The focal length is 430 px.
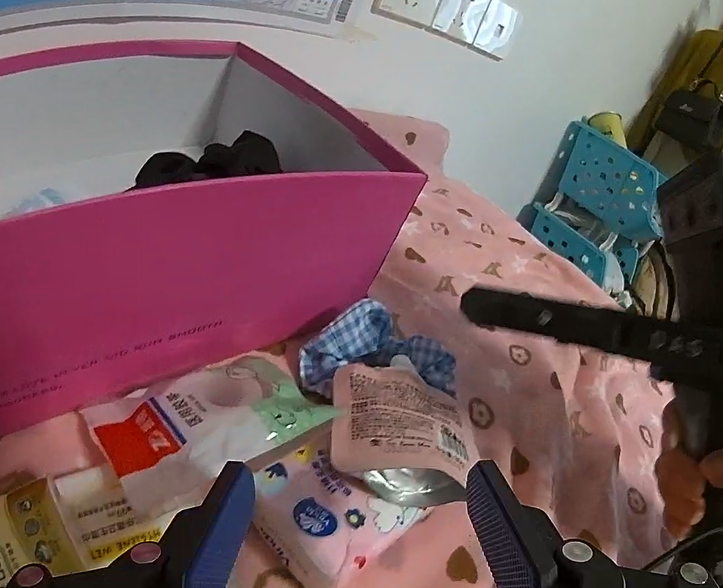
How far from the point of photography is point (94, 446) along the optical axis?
0.15m

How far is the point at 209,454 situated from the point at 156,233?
79 millimetres

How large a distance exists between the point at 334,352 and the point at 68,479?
0.14 meters

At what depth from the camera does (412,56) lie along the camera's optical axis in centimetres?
46.4

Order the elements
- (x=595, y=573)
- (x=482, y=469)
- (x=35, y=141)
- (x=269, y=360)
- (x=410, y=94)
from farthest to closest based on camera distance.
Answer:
(x=410, y=94)
(x=35, y=141)
(x=269, y=360)
(x=482, y=469)
(x=595, y=573)

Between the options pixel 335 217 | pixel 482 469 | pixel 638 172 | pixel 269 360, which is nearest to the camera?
pixel 482 469

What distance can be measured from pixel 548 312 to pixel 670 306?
1.34 meters

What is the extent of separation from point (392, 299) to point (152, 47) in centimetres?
27.5

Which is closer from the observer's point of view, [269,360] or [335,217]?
[335,217]

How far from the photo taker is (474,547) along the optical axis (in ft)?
0.56

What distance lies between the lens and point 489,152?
0.69 m

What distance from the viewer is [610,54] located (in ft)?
2.20

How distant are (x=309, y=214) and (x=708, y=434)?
0.700 feet

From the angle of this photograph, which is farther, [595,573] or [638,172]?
[638,172]

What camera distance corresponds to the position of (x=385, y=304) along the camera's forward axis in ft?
0.95

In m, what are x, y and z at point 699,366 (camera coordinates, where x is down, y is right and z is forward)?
(0.020, 0.119, 0.114)

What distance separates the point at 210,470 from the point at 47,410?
8.7cm

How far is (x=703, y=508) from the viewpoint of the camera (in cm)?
14.0

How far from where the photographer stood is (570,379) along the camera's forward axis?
288 mm

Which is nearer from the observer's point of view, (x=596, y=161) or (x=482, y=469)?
(x=482, y=469)

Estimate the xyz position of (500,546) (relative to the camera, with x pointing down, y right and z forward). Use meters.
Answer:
(0.057, 0.032, 0.081)

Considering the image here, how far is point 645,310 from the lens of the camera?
96.9 centimetres

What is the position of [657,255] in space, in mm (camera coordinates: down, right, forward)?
(-149, 875, 1046)
